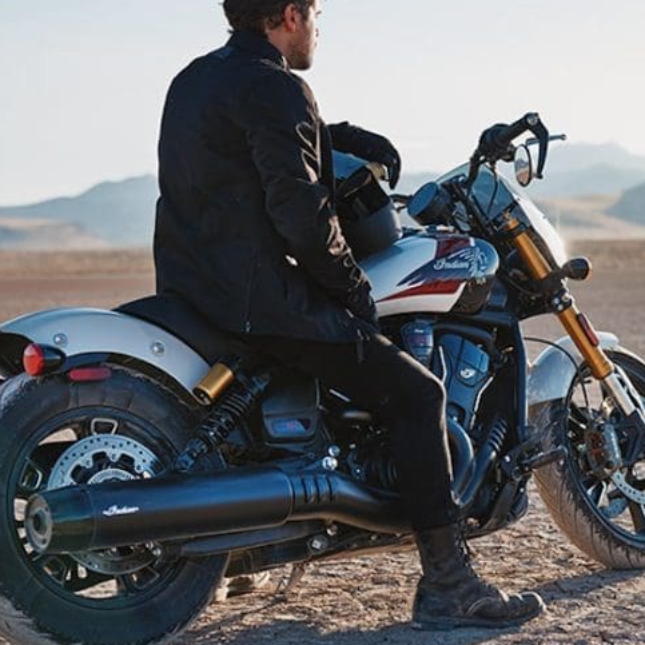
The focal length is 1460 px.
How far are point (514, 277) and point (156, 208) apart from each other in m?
1.54

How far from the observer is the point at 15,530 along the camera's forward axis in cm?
424

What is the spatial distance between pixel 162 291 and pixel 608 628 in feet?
5.98

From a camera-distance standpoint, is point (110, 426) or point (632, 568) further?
point (632, 568)

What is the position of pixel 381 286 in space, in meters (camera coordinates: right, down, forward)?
(0.20, -0.12, 4.90)

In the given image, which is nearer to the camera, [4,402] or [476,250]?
[4,402]

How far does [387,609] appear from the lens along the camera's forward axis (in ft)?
16.9

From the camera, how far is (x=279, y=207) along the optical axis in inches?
172

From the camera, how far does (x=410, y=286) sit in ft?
16.2

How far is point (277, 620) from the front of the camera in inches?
199

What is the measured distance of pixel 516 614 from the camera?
4847 mm

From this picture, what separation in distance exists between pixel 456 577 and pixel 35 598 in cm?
140

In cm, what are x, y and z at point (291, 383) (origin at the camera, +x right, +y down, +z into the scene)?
(-10, 20, 473)

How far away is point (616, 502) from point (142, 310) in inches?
87.9

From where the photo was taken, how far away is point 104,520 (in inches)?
162

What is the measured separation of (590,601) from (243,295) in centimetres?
176

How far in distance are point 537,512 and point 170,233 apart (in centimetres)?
313

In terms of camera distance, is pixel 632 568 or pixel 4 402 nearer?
pixel 4 402

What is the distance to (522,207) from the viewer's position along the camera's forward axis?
546 centimetres

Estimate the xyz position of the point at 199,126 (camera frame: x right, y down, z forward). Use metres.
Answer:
(-0.37, -0.60, 4.43)

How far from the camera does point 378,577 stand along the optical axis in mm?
5710
